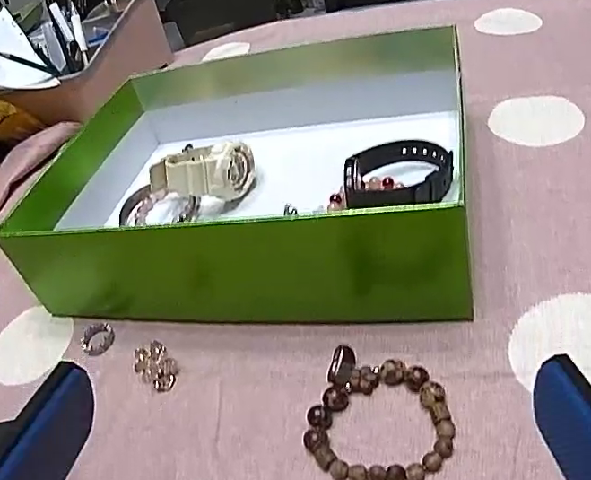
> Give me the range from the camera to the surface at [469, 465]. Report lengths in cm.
Around 20.8 cm.
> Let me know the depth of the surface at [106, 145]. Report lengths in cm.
Around 42.0 cm.
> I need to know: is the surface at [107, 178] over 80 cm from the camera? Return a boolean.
False
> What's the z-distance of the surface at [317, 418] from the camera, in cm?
Around 23.9 cm.
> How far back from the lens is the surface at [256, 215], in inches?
Around 14.8 in.
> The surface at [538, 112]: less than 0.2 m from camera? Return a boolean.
False
